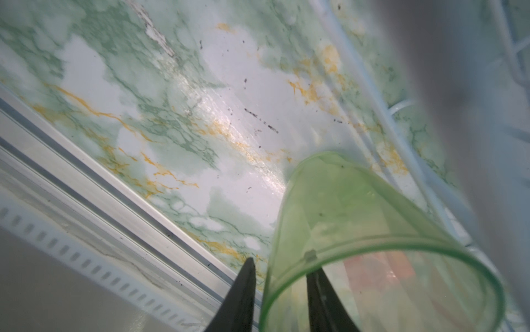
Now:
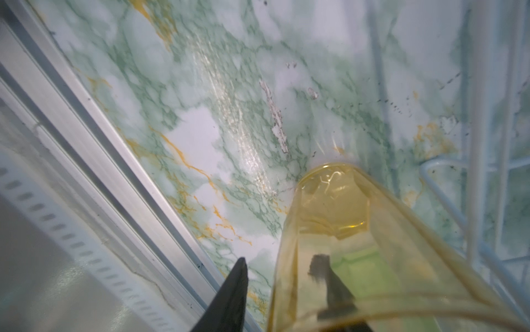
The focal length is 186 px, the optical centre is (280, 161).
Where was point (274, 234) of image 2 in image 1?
[213, 165]
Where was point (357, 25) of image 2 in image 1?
out of view
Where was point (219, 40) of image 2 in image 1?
out of view
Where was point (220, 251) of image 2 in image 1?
[174, 205]
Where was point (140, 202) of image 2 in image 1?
[79, 174]
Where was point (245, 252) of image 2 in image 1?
[197, 198]
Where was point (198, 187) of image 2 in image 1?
[117, 136]
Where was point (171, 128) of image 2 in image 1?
[61, 75]
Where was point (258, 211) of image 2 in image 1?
[184, 141]
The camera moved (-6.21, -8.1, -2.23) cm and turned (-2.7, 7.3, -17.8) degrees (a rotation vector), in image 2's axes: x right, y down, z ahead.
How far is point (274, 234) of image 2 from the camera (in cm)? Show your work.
In image 1: (213, 165)
Lens distortion: small
Without the rotation = (213, 165) rotated by (2.7, -7.3, 17.8) degrees = (188, 131)
Disparity in y = 131 - 234 = -103 px
Pixels from centre = 131 - 161 = -30 px
Depth = (focal length * move down - pixels from centre * move ahead) / disparity = (186 * (-8.1) - (-30) * (-2.23)) / (-103) = (-1506.6 - 66.9) / (-103) = -1573.5 / (-103) = 15.3 cm
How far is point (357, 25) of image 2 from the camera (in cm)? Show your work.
In image 1: out of view, so can't triangulate
Depth by eye: about 9.5 cm
